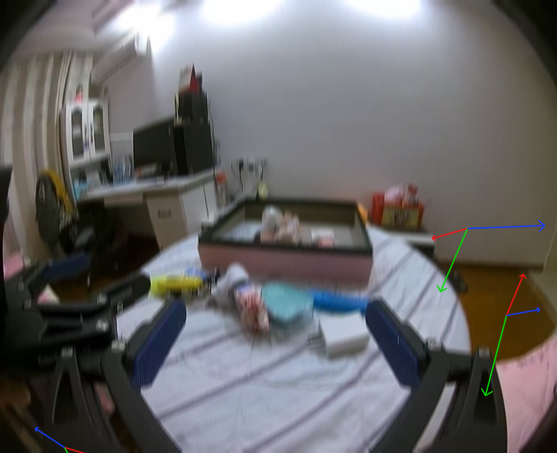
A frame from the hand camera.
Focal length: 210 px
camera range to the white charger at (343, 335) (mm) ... 199
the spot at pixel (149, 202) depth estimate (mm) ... 1161
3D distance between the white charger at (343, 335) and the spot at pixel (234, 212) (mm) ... 361
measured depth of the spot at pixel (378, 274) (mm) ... 315
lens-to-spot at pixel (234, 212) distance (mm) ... 479
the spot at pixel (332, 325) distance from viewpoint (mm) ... 215
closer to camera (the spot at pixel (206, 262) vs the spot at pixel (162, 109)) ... spot at pixel (206, 262)
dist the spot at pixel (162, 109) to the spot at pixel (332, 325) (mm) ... 1996
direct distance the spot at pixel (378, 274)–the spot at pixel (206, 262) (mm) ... 289
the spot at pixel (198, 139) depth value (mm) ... 1258
